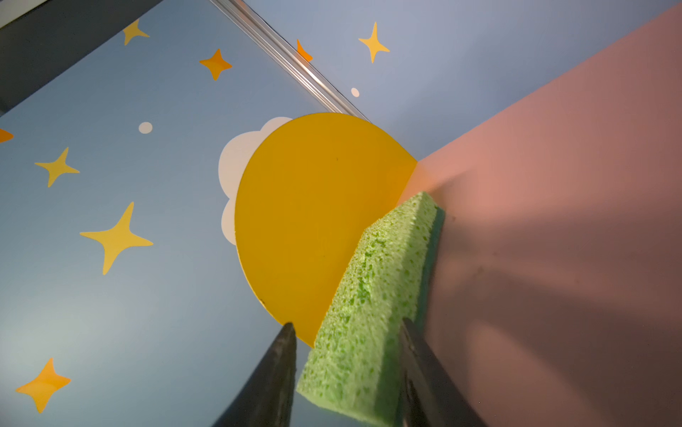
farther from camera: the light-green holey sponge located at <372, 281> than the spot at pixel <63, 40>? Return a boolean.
false

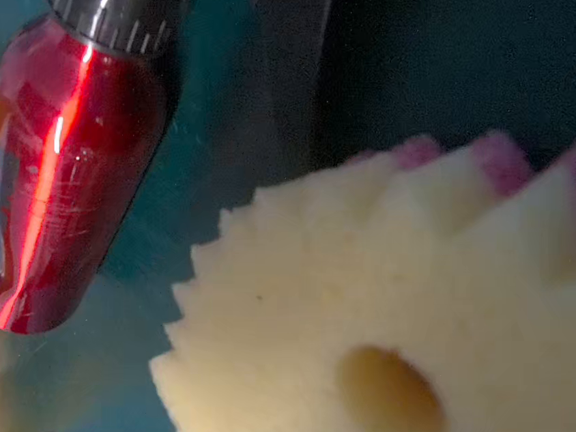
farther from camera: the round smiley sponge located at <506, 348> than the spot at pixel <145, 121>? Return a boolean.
false

